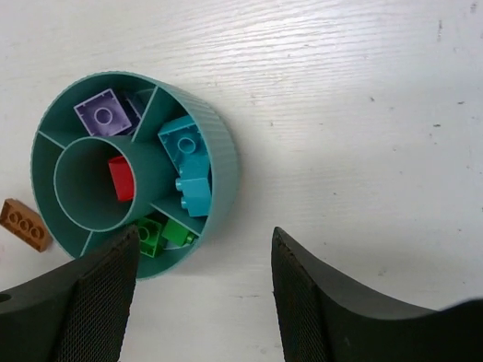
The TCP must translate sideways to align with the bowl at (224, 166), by 0.009 m to the right.
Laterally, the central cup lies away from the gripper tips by 0.091 m to the left.
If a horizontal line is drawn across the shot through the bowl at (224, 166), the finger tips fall below it.
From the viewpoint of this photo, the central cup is 0.260 m away.
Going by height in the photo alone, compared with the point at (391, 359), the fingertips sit higher.
